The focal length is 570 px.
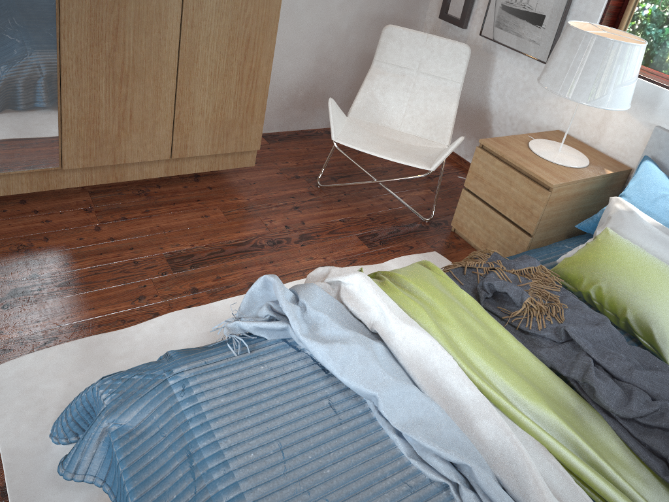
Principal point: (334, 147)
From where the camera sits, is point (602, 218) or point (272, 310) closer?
point (272, 310)

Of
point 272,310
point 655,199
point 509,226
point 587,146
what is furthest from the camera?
point 587,146

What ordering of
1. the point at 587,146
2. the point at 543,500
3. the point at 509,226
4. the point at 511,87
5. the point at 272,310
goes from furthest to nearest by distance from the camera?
the point at 511,87 > the point at 587,146 > the point at 509,226 > the point at 272,310 > the point at 543,500

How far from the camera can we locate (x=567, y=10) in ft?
9.46

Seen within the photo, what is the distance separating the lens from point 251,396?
4.59ft

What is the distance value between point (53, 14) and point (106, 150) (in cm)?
59

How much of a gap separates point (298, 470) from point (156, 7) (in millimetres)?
1672

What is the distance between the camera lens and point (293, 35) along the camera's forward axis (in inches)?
129

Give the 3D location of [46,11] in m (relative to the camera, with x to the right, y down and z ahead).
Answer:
(-1.01, -0.48, 2.00)

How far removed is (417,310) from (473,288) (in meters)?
0.38

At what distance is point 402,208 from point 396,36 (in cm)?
95

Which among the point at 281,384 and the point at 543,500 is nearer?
the point at 543,500

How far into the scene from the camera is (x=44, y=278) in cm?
204

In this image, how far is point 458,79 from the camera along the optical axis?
313cm

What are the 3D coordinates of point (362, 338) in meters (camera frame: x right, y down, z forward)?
(0.08, 0.51, 1.52)

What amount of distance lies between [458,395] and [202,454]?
0.64m

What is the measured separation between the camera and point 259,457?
49.7 inches

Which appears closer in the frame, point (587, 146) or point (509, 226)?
point (509, 226)

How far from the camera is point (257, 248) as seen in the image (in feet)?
7.99

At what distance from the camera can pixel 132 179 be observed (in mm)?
2507

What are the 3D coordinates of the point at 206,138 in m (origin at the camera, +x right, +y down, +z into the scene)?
(-0.58, -0.04, 2.57)

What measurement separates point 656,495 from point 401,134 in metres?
2.09

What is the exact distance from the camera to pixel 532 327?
5.70 ft
